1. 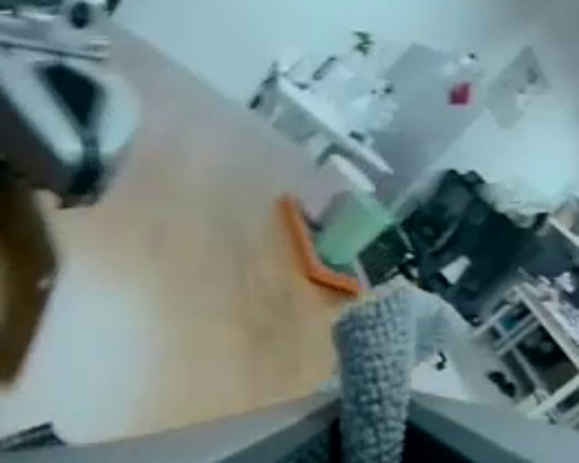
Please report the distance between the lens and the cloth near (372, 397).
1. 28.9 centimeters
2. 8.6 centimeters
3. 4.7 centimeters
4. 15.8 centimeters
2
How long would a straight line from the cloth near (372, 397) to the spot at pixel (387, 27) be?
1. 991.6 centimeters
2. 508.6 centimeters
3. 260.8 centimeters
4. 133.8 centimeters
3
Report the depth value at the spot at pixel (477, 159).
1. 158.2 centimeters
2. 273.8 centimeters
2
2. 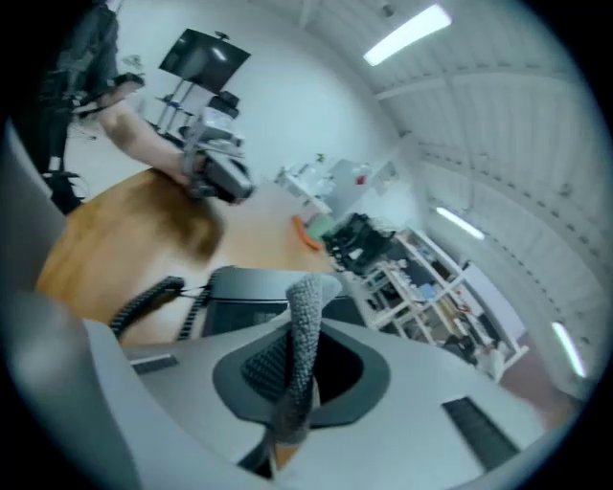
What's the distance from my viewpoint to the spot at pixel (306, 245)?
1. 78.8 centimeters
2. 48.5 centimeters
2
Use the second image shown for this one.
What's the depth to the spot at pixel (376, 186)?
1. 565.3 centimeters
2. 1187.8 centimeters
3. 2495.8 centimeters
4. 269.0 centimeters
4
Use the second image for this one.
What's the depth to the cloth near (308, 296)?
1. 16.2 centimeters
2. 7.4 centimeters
2
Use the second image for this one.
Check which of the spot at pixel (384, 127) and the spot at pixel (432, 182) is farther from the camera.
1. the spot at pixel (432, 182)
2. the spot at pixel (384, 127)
1
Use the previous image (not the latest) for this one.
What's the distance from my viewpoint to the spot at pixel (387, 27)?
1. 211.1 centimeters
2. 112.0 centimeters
1
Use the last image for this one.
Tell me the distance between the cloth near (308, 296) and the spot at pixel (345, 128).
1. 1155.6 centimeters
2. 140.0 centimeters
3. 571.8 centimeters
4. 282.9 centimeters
4
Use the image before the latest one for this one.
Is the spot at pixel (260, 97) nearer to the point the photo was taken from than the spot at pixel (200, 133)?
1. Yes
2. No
2
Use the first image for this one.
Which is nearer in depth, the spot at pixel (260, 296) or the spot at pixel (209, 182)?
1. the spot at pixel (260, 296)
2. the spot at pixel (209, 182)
1
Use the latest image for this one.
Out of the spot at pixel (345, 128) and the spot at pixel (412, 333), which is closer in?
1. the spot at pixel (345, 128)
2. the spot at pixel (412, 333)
1
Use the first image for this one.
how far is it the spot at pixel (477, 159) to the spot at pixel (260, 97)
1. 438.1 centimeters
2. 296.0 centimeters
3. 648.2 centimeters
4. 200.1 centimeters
4
